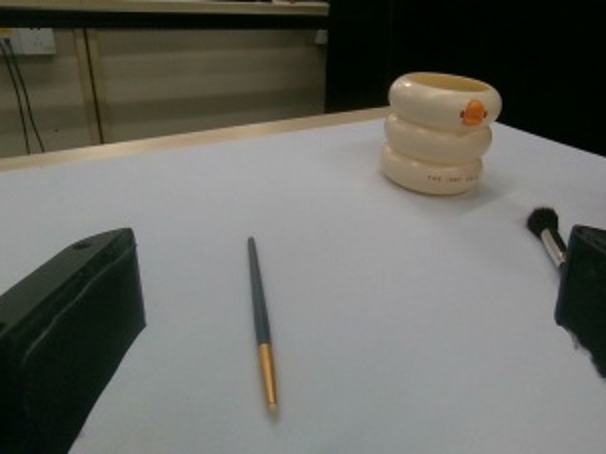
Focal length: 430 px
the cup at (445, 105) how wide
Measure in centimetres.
Around 9.8 cm across.
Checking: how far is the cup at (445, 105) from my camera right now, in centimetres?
36.7 cm or so.
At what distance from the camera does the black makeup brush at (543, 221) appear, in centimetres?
About 35.3 cm from the camera.
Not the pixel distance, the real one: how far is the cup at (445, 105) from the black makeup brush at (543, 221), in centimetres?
Best guess: 12.5 cm.
